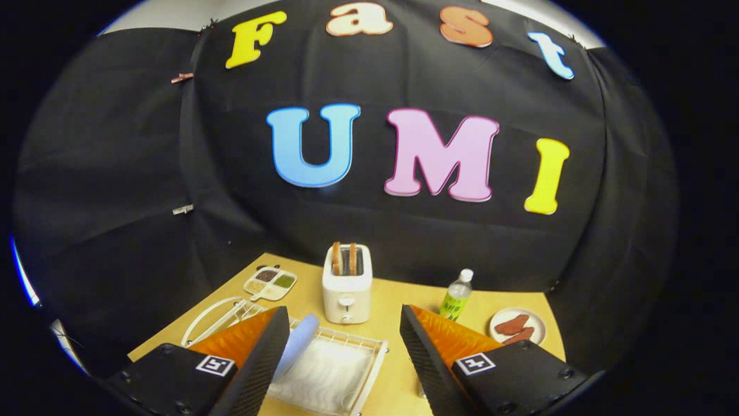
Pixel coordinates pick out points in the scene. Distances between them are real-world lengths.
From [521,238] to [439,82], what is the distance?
2.166 feet

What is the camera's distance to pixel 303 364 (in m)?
0.372

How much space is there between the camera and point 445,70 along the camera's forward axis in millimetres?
572

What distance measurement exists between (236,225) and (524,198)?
1143mm

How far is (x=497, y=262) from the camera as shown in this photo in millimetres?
736

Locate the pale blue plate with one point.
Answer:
(297,344)

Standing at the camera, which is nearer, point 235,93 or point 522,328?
point 522,328

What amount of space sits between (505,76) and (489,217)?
558mm

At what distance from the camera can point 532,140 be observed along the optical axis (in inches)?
23.00

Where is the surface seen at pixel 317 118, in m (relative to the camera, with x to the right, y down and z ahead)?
(-0.165, -0.341, 0.697)

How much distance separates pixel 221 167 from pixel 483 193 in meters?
1.021

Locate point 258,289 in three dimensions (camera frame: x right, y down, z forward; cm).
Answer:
(-34.2, 28.9, 61.2)

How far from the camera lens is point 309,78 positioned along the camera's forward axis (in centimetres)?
65.1

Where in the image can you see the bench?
(399, 391)

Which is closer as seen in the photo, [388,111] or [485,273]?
[388,111]

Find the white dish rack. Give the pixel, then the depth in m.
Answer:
[344, 376], 0.355 m

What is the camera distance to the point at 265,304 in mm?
566

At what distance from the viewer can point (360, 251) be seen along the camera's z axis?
64.7 cm

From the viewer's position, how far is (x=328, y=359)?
1.300 ft

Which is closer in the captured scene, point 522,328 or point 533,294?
point 522,328
